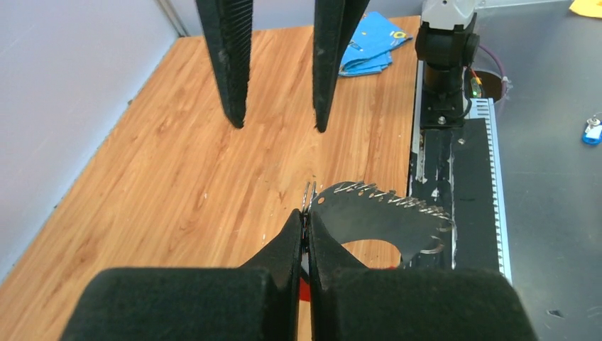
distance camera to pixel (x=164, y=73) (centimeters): 85
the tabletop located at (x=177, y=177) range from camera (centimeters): 61
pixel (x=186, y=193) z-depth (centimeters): 58
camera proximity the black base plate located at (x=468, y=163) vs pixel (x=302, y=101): black base plate located at (x=468, y=163)
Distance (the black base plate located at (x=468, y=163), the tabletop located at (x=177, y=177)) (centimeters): 53
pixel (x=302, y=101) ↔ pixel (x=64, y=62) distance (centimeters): 54
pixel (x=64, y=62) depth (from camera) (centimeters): 67
